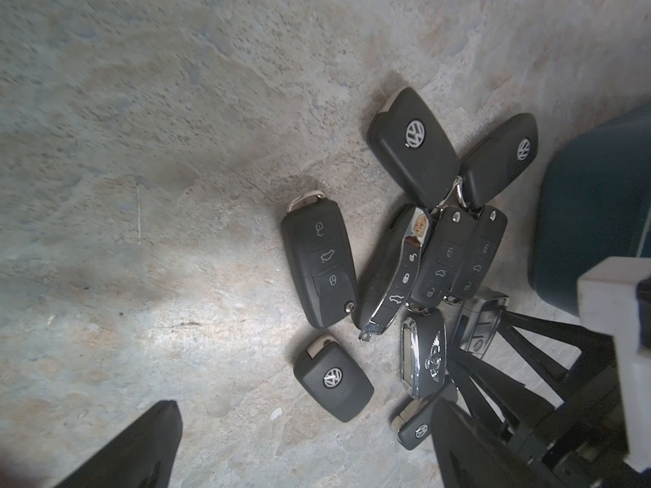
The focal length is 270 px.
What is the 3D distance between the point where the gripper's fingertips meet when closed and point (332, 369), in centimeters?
6.8

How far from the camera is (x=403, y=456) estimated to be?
0.25 meters

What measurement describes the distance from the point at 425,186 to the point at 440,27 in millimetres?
78

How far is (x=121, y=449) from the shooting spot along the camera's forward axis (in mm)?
64

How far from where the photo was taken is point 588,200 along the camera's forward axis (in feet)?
0.67

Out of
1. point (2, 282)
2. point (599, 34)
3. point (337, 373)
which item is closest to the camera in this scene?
point (2, 282)

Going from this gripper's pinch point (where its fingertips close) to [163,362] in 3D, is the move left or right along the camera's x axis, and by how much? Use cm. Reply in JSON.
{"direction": "left", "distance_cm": 7.4}

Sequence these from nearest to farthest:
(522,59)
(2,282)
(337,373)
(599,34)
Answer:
(2,282), (337,373), (522,59), (599,34)

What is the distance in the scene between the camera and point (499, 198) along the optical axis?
0.21 meters

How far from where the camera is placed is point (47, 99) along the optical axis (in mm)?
89

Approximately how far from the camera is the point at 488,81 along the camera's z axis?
18.1cm

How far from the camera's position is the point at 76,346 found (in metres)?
0.11

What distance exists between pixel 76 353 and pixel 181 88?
0.11 meters

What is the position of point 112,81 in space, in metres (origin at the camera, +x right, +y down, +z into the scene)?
(-0.078, -0.055, 0.096)

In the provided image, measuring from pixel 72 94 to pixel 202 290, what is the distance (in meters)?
0.09

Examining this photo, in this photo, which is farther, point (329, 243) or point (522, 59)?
point (522, 59)

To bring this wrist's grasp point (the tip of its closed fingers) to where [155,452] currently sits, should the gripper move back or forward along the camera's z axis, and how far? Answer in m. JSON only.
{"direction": "back", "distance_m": 0.020}

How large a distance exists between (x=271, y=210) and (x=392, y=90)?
88 mm

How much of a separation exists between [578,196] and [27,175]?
0.31 m

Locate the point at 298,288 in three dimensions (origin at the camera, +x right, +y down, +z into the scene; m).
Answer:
(-0.014, 0.022, 0.141)

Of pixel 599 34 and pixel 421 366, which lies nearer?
pixel 421 366

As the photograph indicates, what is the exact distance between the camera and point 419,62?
0.507 ft

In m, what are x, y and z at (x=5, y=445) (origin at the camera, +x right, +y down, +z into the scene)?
(-0.138, 0.082, 0.104)

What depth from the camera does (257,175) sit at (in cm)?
12.8

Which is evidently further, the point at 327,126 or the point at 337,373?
the point at 337,373

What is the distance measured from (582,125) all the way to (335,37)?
228 mm

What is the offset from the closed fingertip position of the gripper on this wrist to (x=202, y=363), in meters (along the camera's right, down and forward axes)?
(-0.058, 0.005, 0.044)
